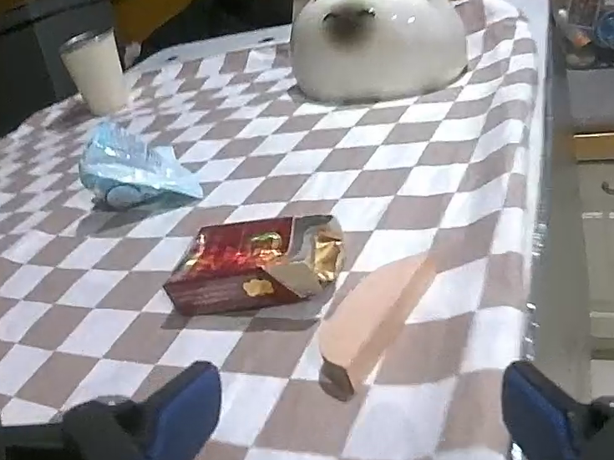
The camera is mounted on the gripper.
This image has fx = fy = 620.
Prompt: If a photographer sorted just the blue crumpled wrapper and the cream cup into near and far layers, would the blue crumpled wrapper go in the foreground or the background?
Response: The foreground.

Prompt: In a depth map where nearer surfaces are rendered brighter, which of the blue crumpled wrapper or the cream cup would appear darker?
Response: The cream cup.

